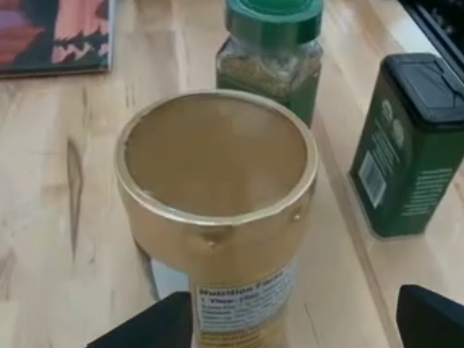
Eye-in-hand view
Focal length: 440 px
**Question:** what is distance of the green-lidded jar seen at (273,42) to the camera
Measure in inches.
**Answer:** approx. 7.5 in

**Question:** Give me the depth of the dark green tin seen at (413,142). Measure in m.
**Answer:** approx. 0.201 m

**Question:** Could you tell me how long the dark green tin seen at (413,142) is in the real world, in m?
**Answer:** approx. 0.095 m

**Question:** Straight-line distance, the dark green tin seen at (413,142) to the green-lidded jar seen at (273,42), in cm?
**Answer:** approx. 7.8 cm

